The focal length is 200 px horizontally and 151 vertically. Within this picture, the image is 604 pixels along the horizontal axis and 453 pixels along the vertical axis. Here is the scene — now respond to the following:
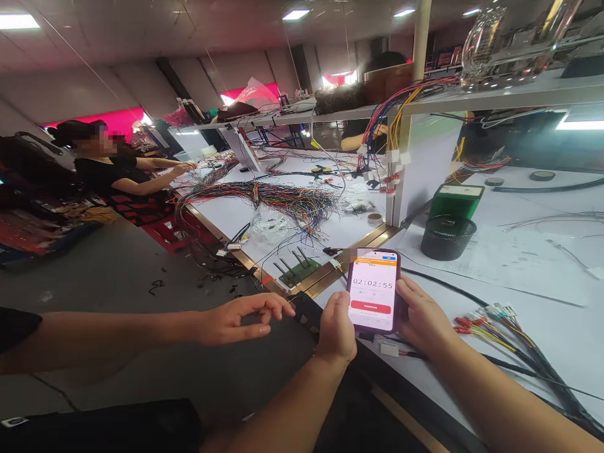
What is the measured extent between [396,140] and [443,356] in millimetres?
433

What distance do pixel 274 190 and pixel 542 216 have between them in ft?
2.829

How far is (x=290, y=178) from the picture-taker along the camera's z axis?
3.336ft

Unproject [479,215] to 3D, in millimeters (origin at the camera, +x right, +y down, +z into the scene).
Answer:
(468, -37, 491)

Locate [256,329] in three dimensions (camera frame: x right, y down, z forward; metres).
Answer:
(-0.058, 0.177, 0.264)

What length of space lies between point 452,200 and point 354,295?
331 millimetres

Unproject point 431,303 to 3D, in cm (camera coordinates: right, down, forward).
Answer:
(18.4, 14.6, 27.2)

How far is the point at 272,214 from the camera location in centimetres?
65.9

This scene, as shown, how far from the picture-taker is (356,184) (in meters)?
0.780

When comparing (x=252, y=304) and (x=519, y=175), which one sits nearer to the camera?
(x=252, y=304)

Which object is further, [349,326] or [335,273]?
[335,273]

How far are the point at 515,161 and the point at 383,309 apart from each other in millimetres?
846

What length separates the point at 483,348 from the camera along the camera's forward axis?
0.900 ft

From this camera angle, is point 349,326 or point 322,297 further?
point 322,297

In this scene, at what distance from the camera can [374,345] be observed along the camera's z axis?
1.031 ft

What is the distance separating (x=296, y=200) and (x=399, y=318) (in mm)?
576

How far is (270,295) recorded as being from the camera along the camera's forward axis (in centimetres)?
29.9

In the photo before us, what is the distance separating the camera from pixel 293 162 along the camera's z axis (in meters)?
1.248

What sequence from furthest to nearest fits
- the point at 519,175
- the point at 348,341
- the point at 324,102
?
the point at 519,175, the point at 324,102, the point at 348,341

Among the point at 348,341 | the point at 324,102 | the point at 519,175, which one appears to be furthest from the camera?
the point at 519,175

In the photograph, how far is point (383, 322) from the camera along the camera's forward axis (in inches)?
11.91

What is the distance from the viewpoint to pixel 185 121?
135.4cm

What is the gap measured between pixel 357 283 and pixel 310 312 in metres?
0.134
